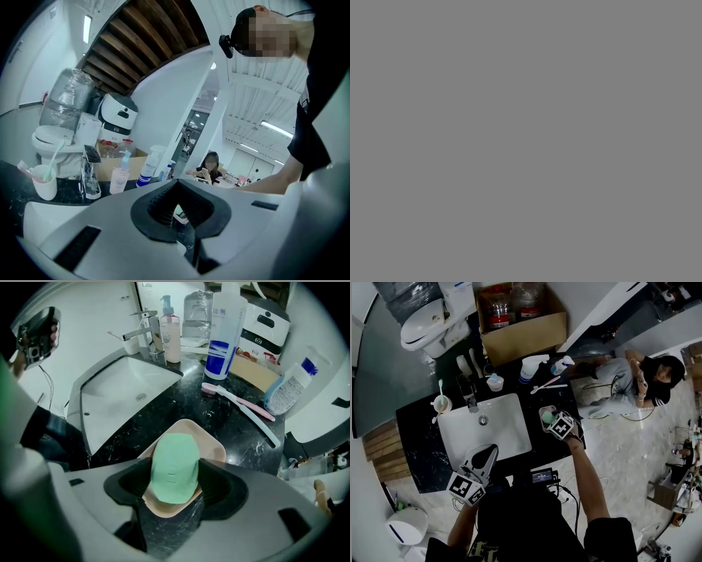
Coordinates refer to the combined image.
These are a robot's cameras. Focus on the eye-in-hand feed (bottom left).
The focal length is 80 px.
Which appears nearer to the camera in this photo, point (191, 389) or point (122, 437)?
point (122, 437)

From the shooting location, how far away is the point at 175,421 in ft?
0.46

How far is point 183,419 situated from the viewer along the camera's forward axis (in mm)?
135

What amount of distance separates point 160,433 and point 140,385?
361 millimetres

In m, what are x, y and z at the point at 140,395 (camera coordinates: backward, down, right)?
(-0.377, -0.119, -0.165)

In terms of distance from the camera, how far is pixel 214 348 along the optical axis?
0.12 meters

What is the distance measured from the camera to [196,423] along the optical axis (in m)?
0.14

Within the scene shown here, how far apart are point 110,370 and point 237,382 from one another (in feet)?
1.88

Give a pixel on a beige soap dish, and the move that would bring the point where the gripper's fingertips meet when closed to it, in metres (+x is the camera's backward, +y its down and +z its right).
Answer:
(211,445), offset (-0.004, -0.016, 0.061)

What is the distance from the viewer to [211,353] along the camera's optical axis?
0.452 ft

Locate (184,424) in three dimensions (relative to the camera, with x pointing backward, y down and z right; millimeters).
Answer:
(-134, 7, 16)

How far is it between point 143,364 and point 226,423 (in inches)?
15.19

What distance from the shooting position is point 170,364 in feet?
0.77

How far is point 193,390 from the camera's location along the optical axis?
171 millimetres

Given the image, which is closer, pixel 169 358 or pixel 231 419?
pixel 231 419

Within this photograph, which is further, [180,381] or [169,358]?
[169,358]

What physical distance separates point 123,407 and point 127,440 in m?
0.28

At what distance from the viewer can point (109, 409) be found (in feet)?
1.09
